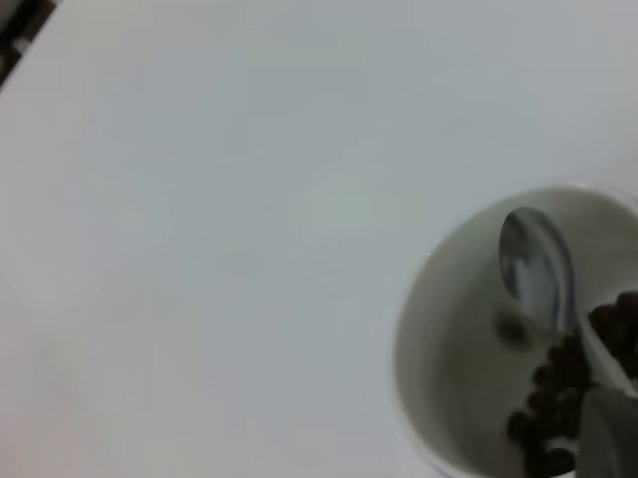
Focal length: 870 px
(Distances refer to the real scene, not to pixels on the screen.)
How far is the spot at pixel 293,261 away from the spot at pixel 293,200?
1.4 in
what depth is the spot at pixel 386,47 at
17.2 in
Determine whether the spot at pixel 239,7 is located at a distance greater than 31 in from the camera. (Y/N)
N
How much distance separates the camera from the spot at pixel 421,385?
9.1 in
